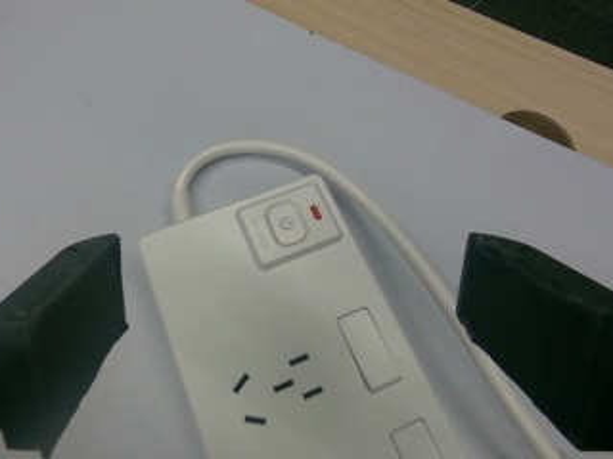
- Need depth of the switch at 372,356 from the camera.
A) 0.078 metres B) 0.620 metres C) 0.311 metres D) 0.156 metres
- D
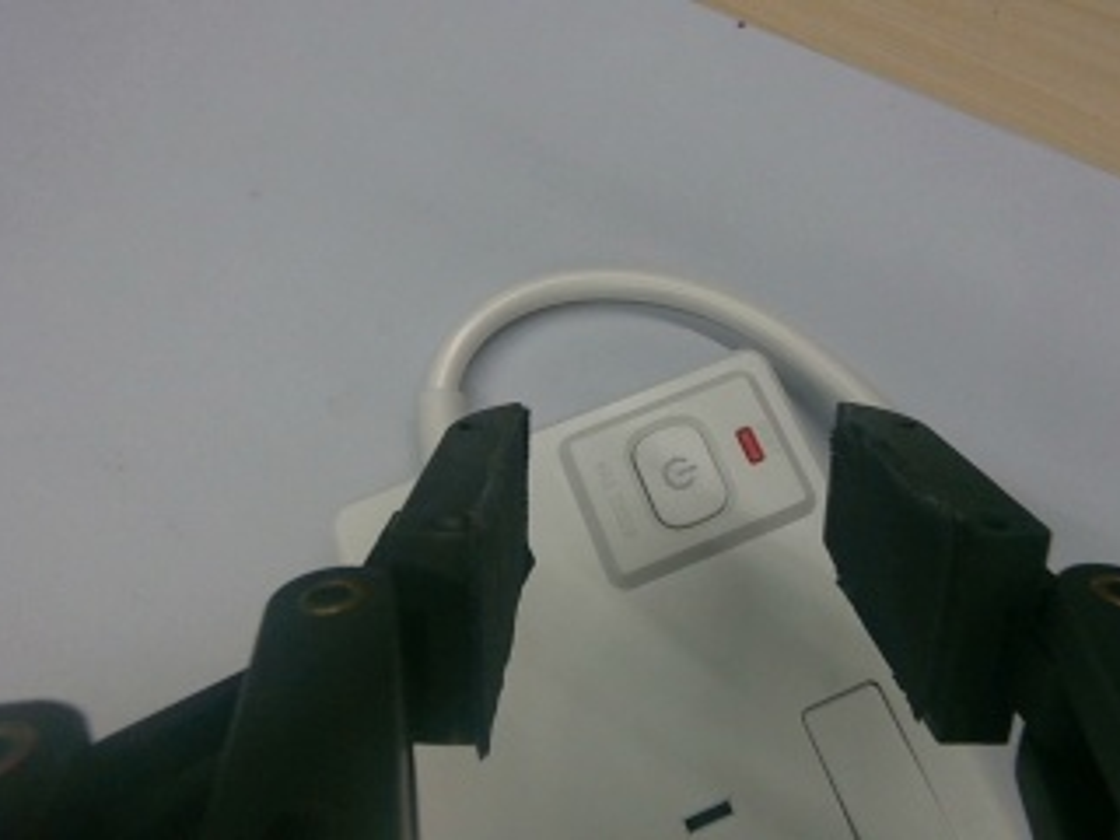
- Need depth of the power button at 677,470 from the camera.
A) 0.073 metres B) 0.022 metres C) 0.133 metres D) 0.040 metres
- C
